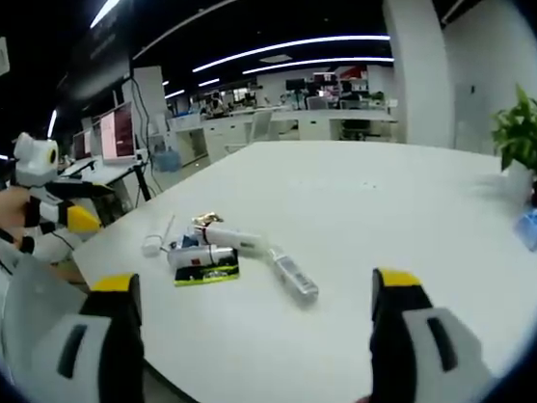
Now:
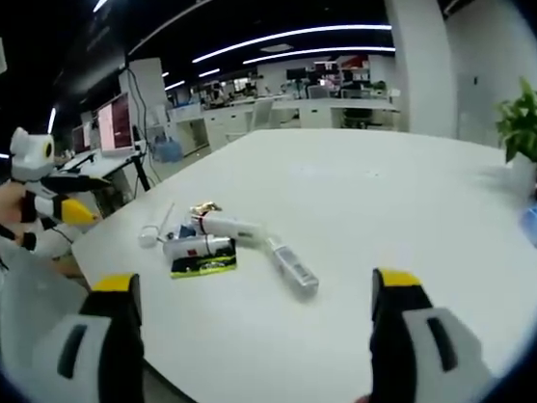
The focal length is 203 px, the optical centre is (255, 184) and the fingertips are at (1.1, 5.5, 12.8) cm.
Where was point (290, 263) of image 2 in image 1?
[292, 272]
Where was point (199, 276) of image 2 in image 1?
[202, 284]
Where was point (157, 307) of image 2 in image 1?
[161, 313]
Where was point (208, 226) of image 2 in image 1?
[211, 236]
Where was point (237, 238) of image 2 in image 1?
[239, 248]
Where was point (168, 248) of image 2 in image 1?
[172, 257]
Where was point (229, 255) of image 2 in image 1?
[232, 265]
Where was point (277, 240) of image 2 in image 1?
[278, 250]
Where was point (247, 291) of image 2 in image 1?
[249, 299]
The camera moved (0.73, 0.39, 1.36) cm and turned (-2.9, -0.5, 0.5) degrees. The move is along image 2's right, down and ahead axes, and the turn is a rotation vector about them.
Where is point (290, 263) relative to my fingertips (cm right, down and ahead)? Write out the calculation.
Same point in image 1: (292, 272)
Lens distortion: small
With the camera's turn undone = (292, 272) rotated by (2.9, 0.5, -0.5) degrees = (294, 260)
Parallax in x = 294 - 290 = 4 px, too small to triangulate
Depth ~ 25.7 cm
Right of the camera ~ 4.8 cm
Down from the camera ~ 10.7 cm
From the fingertips = (right, down, depth) - fingertips = (4.8, 10.7, 25.7) - (1.1, 5.5, 12.8) = (3.7, 5.2, 12.9) cm
Would the fingertips close on that exact spot? no
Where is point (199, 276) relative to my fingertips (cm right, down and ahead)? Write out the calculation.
Same point in image 1: (202, 284)
Lens distortion: too large to triangulate
Depth ~ 29.5 cm
Right of the camera ~ -9.1 cm
Down from the camera ~ 14.9 cm
From the fingertips = (right, down, depth) - fingertips = (-9.1, 14.9, 29.5) - (1.1, 5.5, 12.8) = (-10.2, 9.4, 16.7) cm
Would the fingertips close on that exact spot? no
